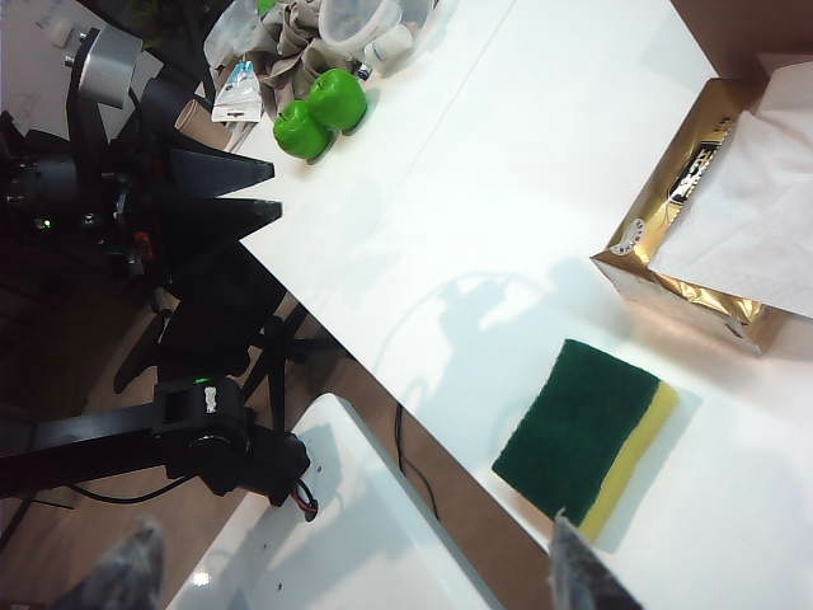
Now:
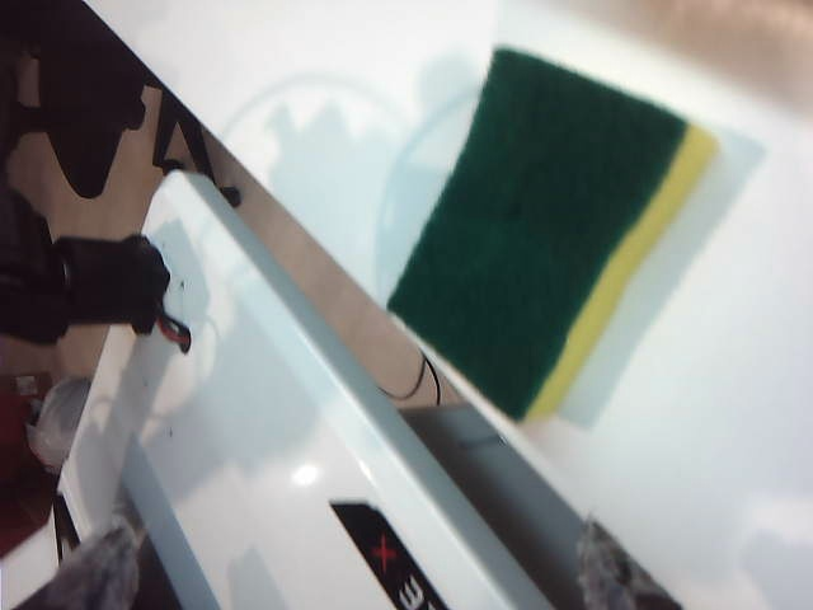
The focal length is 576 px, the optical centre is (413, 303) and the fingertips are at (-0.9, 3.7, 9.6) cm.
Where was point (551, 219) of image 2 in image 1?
[592, 422]
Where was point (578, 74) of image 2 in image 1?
[607, 353]
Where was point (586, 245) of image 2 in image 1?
[611, 435]
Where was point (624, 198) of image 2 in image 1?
[630, 412]
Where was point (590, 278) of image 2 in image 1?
[613, 453]
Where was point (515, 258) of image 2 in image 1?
[572, 441]
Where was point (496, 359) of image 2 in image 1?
[559, 496]
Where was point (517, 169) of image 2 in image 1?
[575, 396]
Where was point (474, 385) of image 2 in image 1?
[544, 513]
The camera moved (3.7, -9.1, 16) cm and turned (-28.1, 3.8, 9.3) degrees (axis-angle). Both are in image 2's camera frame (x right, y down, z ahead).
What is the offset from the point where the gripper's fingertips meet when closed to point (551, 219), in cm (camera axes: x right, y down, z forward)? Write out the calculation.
Match in image 1: (592, 422)
Lens distortion: small
With the camera's turn undone = (592, 422) rotated by (28.1, -3.8, -9.3) degrees = (549, 106)
Shift in y = 106 − 219 = -113 px
Pixels from centre = 106 − 303 = -197 px
Depth = (focal length × move down − pixels from centre × move ahead) ÷ shift = (576 × (-9.1) − (-197) × 16) ÷ (-113) = (-5241.6 − (-3152)) ÷ (-113) = -2089.6 ÷ (-113) = 18.5 cm
Right of the camera = (x − centre x) × depth ÷ focal length = (551 − 413) × 18.5 ÷ 576 = 4.4 cm
Down from the camera = (y − centre y) × depth ÷ focal length = (219 − 303) × 18.5 ÷ 576 = -2.7 cm
Offset = (right, down, depth) − fingertips = (4.4, -2.7, 18.5) − (-0.9, 3.7, 9.6) = (5.3, -6.4, 8.9) cm
Between the fingers? no
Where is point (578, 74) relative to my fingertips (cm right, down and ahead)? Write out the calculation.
Match in image 1: (607, 353)
Lens distortion: small
With the camera's turn undone = (607, 353) rotated by (28.1, -3.8, -9.3) degrees = (563, 27)
Shift in y = 27 − 74 = -47 px
Pixels from centre = 27 − 303 = -276 px
Depth = (focal length × move down − pixels from centre × move ahead) ÷ shift = (576 × (-9.1) − (-276) × 16) ÷ (-47) = (-5241.6 − (-4416)) ÷ (-47) = -825.6 ÷ (-47) = 17.6 cm
Right of the camera = (x − centre x) × depth ÷ focal length = (578 − 413) × 17.6 ÷ 576 = 5.0 cm
Down from the camera = (y − centre y) × depth ÷ focal length = (74 − 303) × 17.6 ÷ 576 = -7.0 cm
Offset = (right, down, depth) − fingertips = (5.0, -7.0, 17.6) − (-0.9, 3.7, 9.6) = (5.9, -10.7, 8.0) cm
Between the fingers? no
